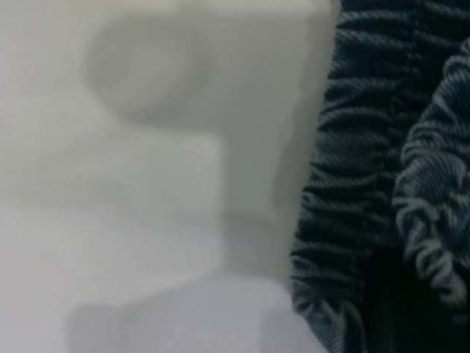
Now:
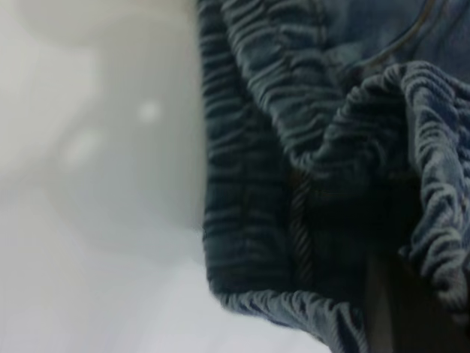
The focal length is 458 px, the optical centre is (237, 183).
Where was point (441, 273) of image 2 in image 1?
on the gripper
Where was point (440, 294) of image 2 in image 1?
on the gripper
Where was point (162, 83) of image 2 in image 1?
out of view
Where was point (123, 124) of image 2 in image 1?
out of view
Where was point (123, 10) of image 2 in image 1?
out of view
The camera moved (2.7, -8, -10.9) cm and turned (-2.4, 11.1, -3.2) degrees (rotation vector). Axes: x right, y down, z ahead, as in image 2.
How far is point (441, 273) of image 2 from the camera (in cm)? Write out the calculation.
Same point in image 1: it moves with the camera, so can't triangulate
Depth ≈ 11.0 cm
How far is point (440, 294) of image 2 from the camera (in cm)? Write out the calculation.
Same point in image 1: it moves with the camera, so can't triangulate
Depth ≈ 10.4 cm
